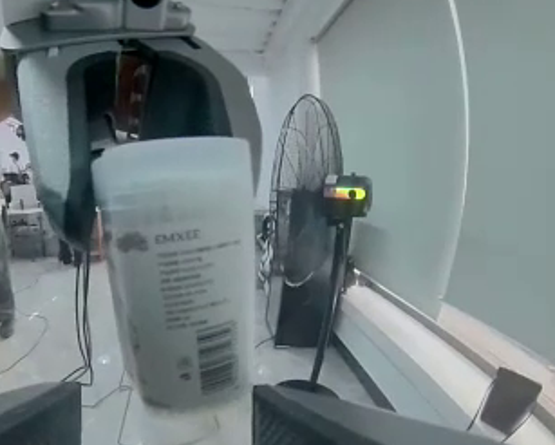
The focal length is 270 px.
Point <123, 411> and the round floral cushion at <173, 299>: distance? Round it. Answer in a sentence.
I can't tell, because I don't see any round floral cushion.
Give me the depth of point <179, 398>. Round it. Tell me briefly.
The depth of point <179, 398> is 4 inches.
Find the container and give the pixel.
<174, 272>
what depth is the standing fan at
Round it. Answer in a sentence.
The picture puts the standing fan at a depth of 69 inches.
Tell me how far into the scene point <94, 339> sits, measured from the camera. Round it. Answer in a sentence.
The distance between the camera and point <94, 339> comes out to 58 inches.
